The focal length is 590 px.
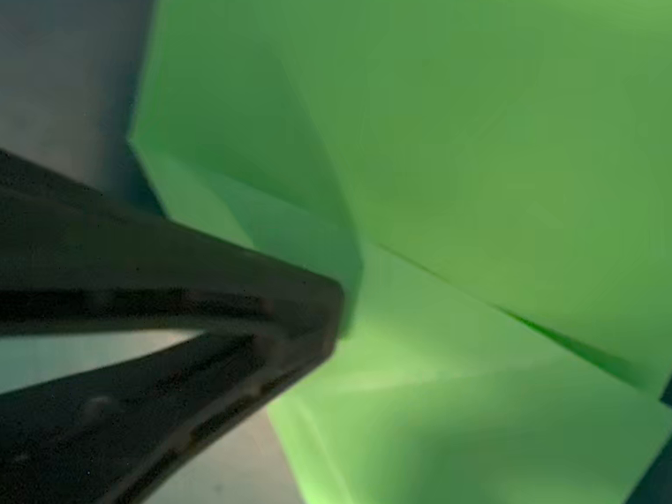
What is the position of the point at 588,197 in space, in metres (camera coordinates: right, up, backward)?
(0.038, 0.008, -0.094)

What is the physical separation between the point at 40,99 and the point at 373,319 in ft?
0.275

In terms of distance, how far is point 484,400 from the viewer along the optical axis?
105mm

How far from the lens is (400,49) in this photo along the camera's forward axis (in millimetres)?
98

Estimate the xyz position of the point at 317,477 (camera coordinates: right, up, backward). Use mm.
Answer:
(-4, -43, -120)

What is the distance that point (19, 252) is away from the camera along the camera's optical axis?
0.199 feet

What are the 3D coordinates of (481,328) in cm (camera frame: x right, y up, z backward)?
(2.4, -1.2, -10.3)

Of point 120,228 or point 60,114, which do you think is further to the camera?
point 60,114

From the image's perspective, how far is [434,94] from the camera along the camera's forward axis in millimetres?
98

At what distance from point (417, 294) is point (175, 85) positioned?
0.193ft

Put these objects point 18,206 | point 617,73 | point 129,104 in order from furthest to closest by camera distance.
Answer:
1. point 129,104
2. point 617,73
3. point 18,206

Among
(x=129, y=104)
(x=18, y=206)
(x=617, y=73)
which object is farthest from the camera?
(x=129, y=104)

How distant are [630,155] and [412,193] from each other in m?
0.032

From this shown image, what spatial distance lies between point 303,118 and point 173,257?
0.040 m

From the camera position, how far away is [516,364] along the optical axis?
0.102 metres

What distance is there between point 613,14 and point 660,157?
0.066 feet

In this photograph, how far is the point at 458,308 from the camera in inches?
4.07

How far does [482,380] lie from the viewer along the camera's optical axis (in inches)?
4.12

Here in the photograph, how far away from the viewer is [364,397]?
0.113 meters

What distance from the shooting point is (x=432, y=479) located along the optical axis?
11.2 cm

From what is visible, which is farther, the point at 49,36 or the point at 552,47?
the point at 49,36

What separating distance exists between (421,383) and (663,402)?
0.122 ft

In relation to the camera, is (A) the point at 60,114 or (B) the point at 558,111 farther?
(A) the point at 60,114
